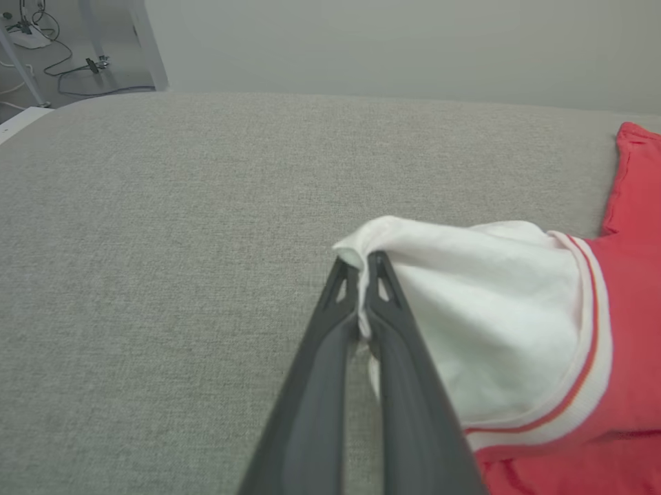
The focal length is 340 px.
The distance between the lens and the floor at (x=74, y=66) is 132 cm.
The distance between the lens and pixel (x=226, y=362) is 17 cm.
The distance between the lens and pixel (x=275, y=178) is 26 cm.
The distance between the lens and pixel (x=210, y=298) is 19 cm.
